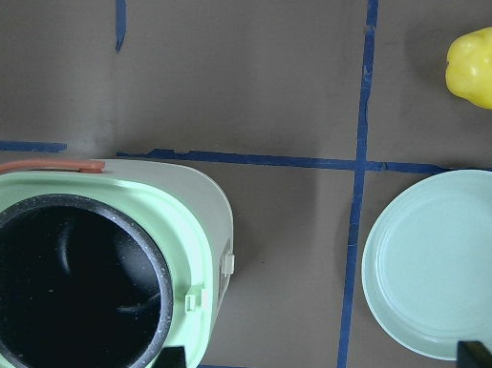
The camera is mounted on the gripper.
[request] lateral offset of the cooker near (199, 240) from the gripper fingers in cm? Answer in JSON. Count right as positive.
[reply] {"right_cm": -7.1}
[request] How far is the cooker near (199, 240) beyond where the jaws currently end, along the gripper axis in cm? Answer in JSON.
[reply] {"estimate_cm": 14.0}
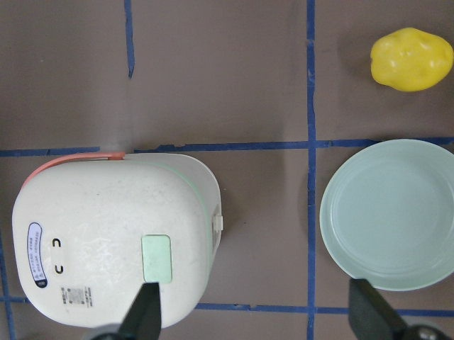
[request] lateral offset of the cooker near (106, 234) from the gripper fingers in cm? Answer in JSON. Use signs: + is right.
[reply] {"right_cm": -12.1}
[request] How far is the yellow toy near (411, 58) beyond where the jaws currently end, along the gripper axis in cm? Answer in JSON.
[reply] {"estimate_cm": 22.5}
